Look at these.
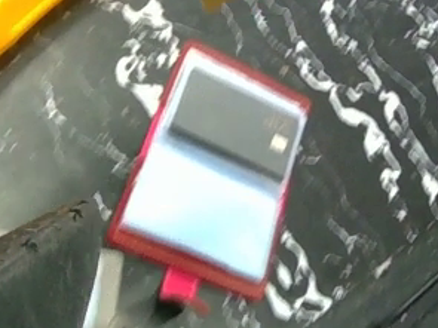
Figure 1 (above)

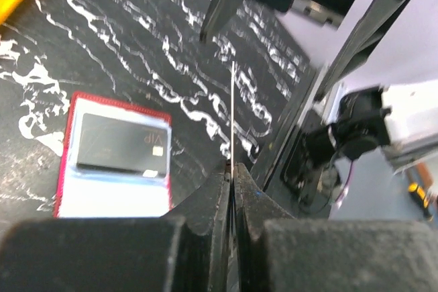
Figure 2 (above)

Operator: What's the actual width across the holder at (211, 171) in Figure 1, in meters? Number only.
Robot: 0.103
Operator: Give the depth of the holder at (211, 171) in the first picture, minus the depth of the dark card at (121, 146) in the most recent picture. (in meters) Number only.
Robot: 0.140
